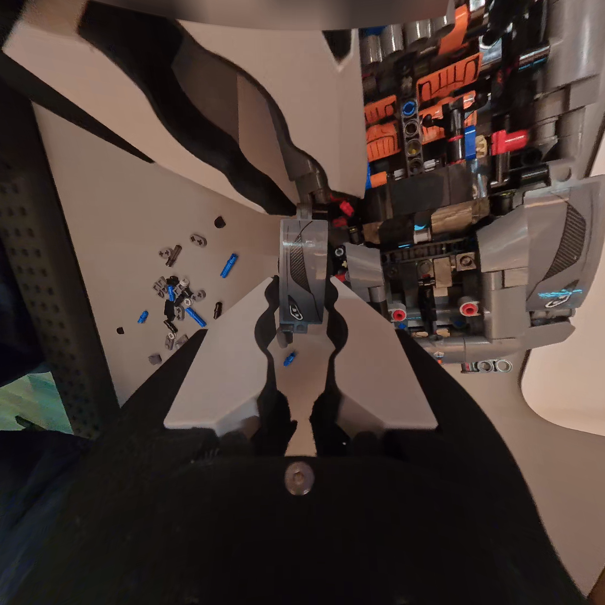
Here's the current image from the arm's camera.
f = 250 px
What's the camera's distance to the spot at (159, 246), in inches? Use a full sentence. The z-distance from the camera to the spot at (159, 246) is 9 inches.
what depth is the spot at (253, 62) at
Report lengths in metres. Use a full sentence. The depth of the spot at (253, 62) is 0.06 metres.
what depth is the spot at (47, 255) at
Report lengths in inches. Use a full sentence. The z-distance from the camera to the spot at (47, 255) is 11 inches.
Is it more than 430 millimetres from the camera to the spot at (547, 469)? no
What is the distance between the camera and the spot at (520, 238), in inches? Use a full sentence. Seen from the camera, the spot at (520, 238) lies at a depth of 4 inches.
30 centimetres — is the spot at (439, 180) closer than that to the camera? yes
